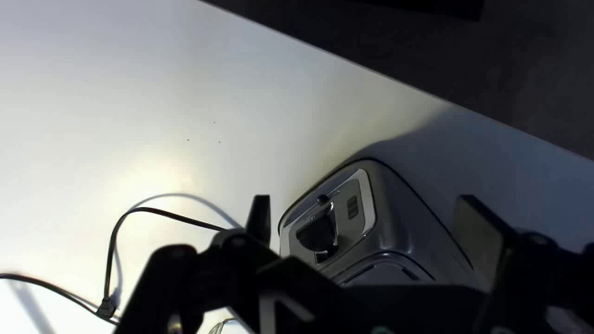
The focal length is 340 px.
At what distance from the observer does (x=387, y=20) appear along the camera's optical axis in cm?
119.3

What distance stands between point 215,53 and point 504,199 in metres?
0.431

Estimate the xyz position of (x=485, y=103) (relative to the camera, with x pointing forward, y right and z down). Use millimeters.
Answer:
(1263, 689, -243)

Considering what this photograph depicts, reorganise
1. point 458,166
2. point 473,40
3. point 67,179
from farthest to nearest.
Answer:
point 473,40, point 67,179, point 458,166

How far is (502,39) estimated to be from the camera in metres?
1.192

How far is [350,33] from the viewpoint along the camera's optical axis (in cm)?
121.1

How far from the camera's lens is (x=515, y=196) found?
0.464 metres

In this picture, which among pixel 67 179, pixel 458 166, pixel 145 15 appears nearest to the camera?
pixel 145 15

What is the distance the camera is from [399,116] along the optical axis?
0.441 metres

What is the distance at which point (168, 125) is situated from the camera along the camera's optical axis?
0.461 metres

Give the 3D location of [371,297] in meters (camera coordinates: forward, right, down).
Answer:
(0.088, 0.018, 0.033)

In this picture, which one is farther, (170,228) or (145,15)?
(170,228)

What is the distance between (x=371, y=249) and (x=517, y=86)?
1.239 metres

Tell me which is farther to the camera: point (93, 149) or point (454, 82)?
point (454, 82)

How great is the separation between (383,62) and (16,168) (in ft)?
3.616

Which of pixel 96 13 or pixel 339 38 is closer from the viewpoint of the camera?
pixel 96 13

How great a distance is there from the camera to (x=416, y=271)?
297 millimetres

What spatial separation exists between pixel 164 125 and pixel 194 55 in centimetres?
10.2

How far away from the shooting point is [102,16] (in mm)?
424

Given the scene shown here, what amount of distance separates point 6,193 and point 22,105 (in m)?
0.142

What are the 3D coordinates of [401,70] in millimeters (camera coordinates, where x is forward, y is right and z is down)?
(1243, 372, -361)

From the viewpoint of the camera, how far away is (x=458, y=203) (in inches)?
6.19

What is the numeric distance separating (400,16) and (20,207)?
118.5 cm
